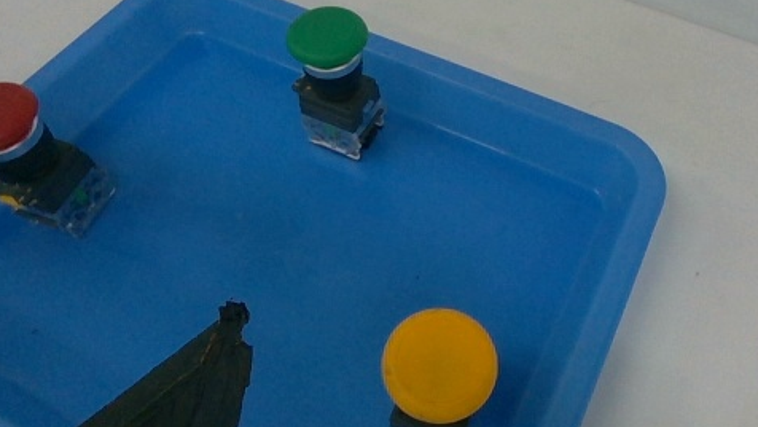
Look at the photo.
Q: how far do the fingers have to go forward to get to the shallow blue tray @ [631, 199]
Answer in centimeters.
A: 18.0 cm
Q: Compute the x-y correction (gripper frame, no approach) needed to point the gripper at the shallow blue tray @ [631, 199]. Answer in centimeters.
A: 7.4 cm to the right, then 8.0 cm down
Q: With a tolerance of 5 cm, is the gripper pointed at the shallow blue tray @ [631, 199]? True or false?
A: false
